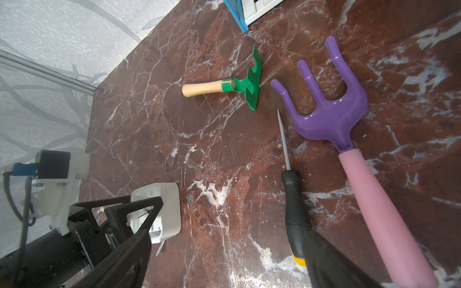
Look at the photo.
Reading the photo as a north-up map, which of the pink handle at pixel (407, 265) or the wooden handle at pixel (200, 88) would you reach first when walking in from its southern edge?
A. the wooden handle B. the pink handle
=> B. the pink handle
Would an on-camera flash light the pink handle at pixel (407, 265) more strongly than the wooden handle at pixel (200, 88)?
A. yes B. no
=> A. yes
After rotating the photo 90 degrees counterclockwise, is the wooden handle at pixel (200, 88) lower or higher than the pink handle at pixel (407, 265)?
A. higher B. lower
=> B. lower
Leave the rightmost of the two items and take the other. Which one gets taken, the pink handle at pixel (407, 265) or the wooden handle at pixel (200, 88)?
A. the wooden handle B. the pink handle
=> A. the wooden handle
